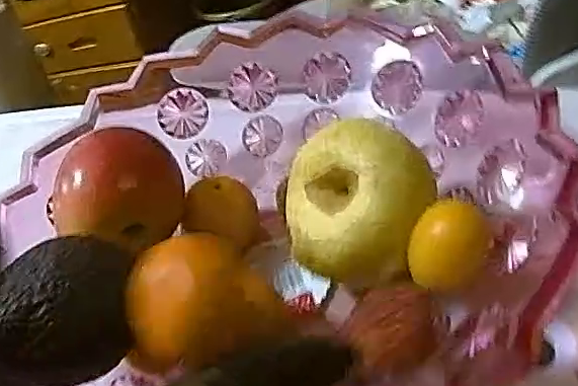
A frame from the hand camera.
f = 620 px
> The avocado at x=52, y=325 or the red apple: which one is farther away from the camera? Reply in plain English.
When the avocado at x=52, y=325 and the red apple are compared by camera distance, the farther is the red apple.
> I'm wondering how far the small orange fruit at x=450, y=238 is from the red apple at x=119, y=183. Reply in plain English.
A straight line from the red apple at x=119, y=183 to the small orange fruit at x=450, y=238 would be 14.0 cm long.
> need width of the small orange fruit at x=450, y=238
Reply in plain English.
Measured across, the small orange fruit at x=450, y=238 comes to 3.0 cm.
